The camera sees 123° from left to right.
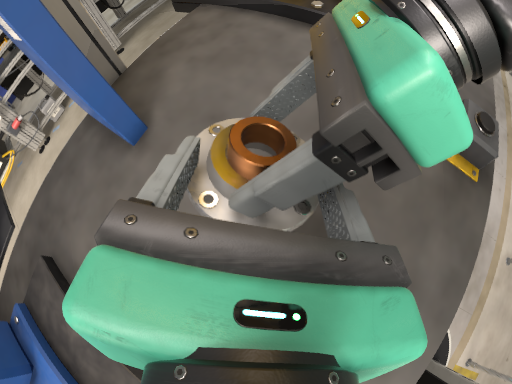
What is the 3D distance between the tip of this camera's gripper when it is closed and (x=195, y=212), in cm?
17.3

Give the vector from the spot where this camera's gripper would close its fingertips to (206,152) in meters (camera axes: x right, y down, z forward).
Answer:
(-0.041, -0.009, 0.016)

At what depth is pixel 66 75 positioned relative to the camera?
0.191 m

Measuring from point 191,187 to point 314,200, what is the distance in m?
0.090

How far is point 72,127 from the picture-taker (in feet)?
5.459

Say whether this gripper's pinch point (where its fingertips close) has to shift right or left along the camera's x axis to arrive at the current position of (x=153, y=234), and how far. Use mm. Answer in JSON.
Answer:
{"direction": "left", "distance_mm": 34}

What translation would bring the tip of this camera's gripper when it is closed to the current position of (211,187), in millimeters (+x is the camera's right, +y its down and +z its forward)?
(-34, 18, 1)

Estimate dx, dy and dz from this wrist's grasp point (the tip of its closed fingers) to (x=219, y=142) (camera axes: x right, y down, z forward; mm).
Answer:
(-30, -15, 6)

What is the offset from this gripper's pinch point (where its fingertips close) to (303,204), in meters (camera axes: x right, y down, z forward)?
(0.031, 0.030, 0.007)

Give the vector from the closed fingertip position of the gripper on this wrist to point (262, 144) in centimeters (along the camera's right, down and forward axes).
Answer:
(0.2, -1.9, 3.3)

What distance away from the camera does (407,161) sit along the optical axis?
78 millimetres

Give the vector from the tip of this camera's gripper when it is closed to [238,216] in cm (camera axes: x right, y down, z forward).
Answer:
(-1.5, 3.7, -0.6)

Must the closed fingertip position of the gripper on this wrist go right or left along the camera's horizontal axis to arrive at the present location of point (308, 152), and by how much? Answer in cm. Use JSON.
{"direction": "right", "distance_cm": 1.9}

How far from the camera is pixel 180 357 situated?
0.142 ft

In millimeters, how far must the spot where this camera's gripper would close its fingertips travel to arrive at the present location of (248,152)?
17

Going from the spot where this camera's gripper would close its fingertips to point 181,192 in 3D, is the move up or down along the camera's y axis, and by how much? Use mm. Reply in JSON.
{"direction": "down", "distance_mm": 21}

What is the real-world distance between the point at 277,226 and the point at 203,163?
7.1 centimetres

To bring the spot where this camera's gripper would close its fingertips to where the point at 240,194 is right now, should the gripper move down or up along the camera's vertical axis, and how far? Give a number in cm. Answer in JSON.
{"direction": "down", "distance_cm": 2.2}

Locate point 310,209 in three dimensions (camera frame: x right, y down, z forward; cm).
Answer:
(3.9, 1.3, 16.9)

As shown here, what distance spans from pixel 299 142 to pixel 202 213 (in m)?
0.104
